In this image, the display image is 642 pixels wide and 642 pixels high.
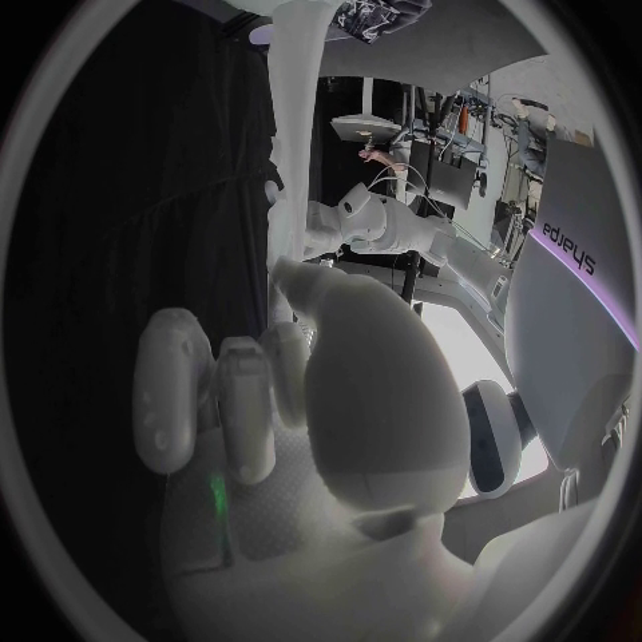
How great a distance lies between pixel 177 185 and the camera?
0.421 metres

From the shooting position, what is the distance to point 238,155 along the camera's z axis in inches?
27.48

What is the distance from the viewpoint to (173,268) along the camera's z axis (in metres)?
0.476

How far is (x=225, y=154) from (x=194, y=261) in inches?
16.37

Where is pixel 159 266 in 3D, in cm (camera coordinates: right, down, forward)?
(-48.2, -13.3, 42.2)

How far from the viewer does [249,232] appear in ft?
3.078

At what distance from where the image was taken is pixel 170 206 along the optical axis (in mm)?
417

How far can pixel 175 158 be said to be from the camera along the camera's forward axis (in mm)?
383

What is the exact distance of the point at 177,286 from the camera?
1.657ft

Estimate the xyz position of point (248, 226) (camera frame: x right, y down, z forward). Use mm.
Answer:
(-383, -424, 920)

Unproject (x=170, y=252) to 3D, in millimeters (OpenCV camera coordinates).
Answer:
(-472, -178, 455)

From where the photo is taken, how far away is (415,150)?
3.288 ft

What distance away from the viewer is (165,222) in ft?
1.347
